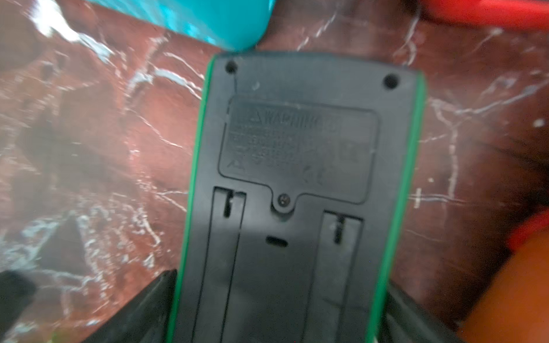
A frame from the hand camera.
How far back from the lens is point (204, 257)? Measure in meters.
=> It's roughly 0.08 m from the lens.
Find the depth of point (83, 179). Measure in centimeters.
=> I'd say 12 cm.
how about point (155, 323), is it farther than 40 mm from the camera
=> Yes
